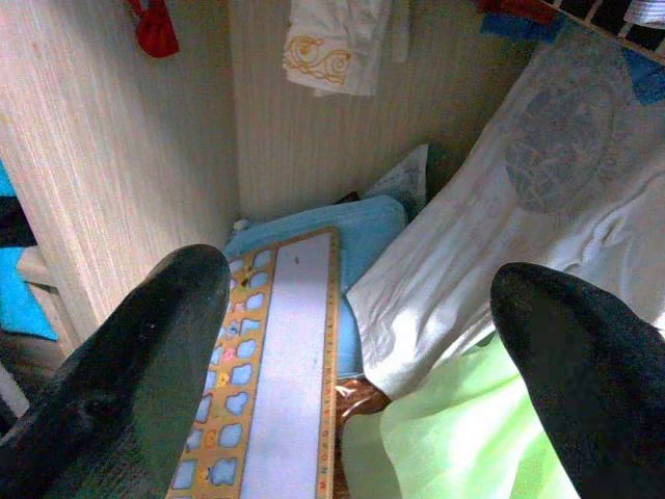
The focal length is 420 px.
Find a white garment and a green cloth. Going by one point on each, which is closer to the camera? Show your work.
White garment: at (336, 36), depth ≈ 34.6 cm
Green cloth: at (464, 437), depth ≈ 31.1 cm
Compare the depths: 31.1 < 34.6
Closer to the camera: green cloth
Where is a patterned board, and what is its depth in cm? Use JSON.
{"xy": [213, 460], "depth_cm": 45.6}
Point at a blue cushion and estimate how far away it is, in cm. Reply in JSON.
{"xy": [368, 224], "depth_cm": 57.3}
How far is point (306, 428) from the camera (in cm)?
43.6
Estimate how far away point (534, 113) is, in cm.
36.6
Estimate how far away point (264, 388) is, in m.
0.488
